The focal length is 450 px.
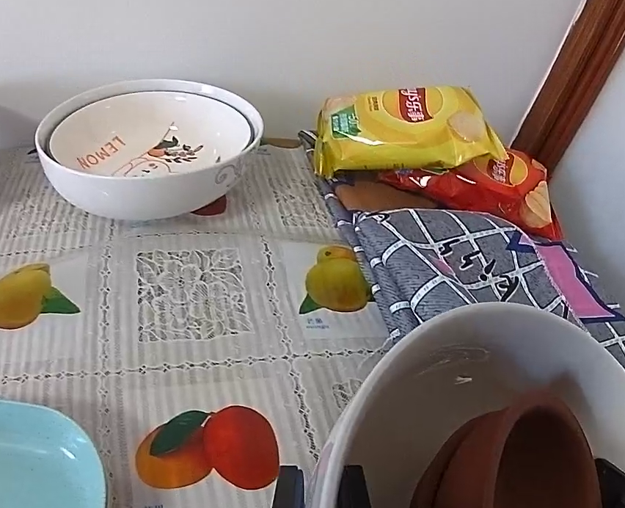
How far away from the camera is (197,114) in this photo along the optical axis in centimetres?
42.8

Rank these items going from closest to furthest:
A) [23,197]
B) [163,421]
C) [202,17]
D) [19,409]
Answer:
[19,409] < [163,421] < [23,197] < [202,17]

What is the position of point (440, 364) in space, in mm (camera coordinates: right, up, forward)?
(35, -29, 117)

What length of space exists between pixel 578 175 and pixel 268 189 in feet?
1.477

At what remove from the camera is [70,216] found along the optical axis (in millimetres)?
347

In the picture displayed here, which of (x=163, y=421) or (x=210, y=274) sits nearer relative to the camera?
(x=163, y=421)

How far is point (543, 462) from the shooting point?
0.109 meters

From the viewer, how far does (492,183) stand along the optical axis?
17.37 inches

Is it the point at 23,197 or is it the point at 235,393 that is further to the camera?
the point at 23,197

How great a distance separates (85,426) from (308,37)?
1.422ft

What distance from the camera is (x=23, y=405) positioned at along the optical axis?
185 mm

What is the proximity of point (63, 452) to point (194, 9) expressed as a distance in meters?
0.412

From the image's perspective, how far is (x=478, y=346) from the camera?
0.119 metres

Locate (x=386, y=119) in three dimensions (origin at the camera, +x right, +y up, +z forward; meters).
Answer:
(0.070, 0.135, 0.430)

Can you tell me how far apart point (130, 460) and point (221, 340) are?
100 mm

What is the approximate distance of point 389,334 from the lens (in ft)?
1.077

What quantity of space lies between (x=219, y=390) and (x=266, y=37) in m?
0.372

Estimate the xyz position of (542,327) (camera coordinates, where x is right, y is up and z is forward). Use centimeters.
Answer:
(6.6, -1.8, 11.8)

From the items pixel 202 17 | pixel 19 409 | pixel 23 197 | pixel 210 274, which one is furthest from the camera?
pixel 202 17

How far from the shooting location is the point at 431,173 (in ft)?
1.483

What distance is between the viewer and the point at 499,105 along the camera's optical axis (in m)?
0.593

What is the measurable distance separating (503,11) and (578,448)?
559 mm

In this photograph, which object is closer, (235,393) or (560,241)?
(235,393)
